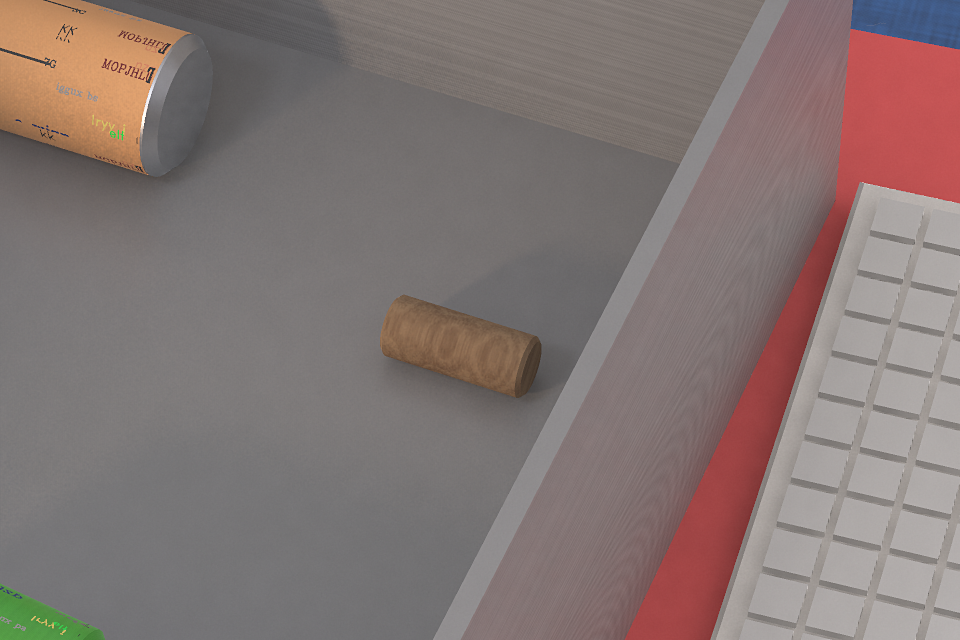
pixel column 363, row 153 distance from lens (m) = 1.3
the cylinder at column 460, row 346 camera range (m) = 1.3
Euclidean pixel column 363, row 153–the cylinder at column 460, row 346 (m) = 0.1
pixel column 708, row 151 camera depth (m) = 1.1
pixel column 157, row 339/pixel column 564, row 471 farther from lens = pixel column 157, row 339
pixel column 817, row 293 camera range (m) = 1.3
